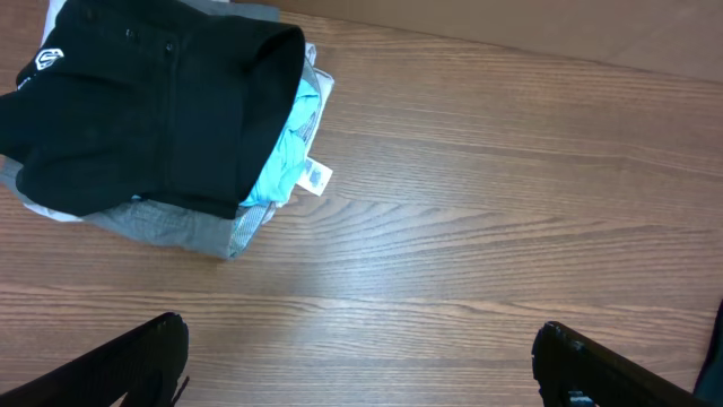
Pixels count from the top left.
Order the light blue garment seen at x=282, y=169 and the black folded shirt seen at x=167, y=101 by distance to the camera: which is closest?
black folded shirt
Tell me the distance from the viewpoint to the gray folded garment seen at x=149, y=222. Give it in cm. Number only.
35.4
